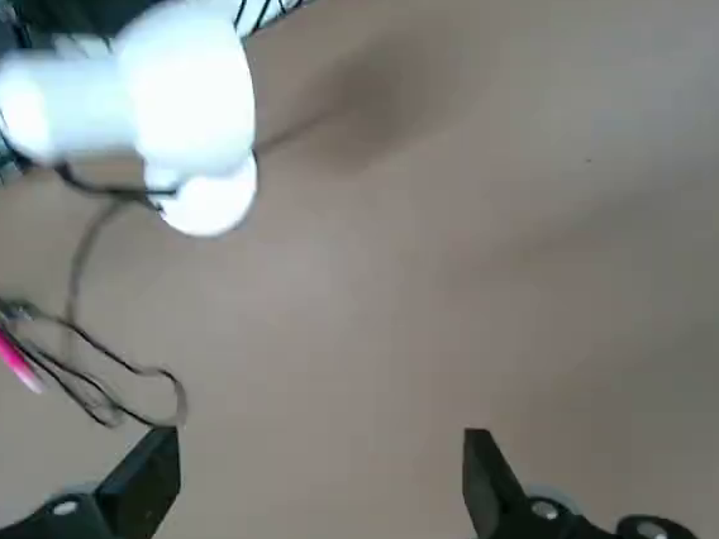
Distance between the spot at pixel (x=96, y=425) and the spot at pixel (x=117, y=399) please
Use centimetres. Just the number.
4.9
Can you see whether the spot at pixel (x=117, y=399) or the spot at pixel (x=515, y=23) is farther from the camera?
spot at pixel (x=117, y=399)
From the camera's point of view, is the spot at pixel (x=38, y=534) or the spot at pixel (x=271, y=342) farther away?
spot at pixel (x=271, y=342)
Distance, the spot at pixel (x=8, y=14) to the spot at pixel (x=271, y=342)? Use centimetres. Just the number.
50.1
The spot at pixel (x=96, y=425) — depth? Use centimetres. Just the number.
63.5
